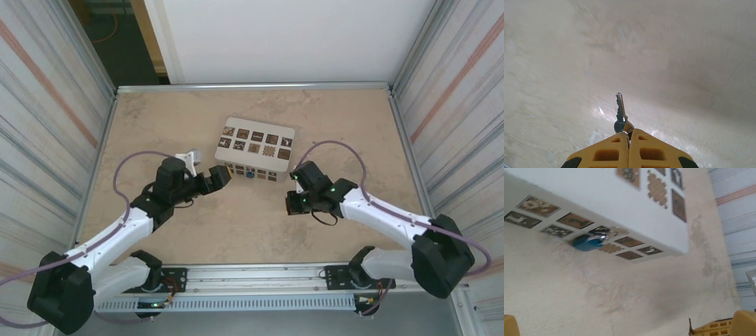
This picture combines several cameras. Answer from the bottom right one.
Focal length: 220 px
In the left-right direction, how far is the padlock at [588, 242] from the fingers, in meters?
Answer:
Left by 0.036 meters.
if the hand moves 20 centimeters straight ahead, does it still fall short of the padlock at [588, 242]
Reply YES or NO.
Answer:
NO.
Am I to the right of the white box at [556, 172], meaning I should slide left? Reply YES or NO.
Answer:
YES.
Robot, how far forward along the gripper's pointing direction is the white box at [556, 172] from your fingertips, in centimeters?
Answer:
9.5 centimeters.
